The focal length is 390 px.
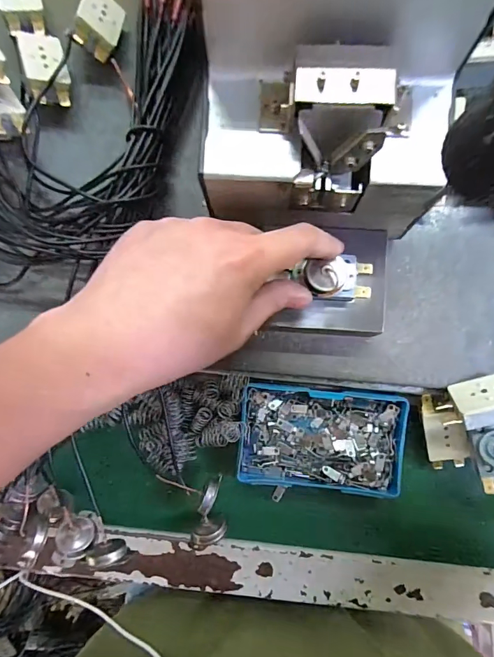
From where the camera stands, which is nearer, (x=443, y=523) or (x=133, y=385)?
(x=133, y=385)

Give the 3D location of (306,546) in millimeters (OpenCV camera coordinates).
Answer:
(45, 165, 286)

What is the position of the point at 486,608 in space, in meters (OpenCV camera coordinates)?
(0.176, 0.208, 0.278)

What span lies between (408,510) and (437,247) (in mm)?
194

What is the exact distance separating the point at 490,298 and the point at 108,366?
0.832ft

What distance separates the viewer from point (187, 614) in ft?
0.994

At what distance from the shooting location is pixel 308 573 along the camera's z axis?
283mm

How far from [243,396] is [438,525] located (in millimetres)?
179

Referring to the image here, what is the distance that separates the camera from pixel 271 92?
0.211 meters

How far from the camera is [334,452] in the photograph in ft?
0.940

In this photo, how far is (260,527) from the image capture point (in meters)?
0.290

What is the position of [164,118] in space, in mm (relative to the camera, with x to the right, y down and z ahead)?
(-55, -139, 273)

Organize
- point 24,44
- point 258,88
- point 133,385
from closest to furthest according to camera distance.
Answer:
point 133,385, point 258,88, point 24,44

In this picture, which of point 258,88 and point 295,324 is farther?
point 295,324

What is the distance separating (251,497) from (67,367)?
18.9 centimetres

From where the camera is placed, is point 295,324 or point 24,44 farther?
point 24,44

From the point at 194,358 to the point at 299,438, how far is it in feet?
0.457

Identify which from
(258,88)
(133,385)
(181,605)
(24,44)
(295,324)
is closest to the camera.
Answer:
(133,385)

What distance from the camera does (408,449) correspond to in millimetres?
294

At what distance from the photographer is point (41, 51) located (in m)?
0.282

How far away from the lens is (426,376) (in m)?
0.271

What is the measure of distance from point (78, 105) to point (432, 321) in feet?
0.988

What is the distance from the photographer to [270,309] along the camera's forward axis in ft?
0.750
